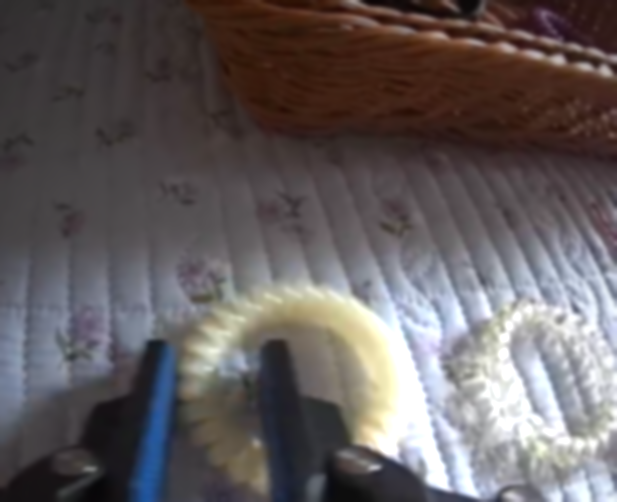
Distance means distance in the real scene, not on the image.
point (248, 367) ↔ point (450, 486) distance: 6 cm
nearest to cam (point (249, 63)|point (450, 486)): point (450, 486)
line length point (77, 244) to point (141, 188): 3 cm
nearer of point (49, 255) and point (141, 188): point (49, 255)
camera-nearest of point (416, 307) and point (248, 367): point (248, 367)
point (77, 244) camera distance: 14 cm
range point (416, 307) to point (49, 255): 10 cm
